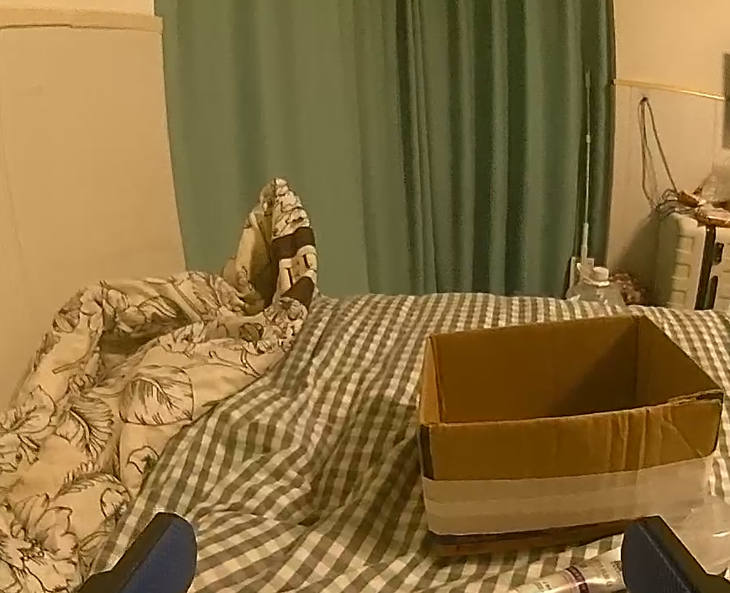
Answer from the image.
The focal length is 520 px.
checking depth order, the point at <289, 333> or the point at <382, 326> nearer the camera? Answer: the point at <289, 333>
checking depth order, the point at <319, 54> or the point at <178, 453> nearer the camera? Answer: the point at <178, 453>
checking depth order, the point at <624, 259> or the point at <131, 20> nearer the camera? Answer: the point at <131, 20>
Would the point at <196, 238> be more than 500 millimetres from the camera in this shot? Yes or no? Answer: yes
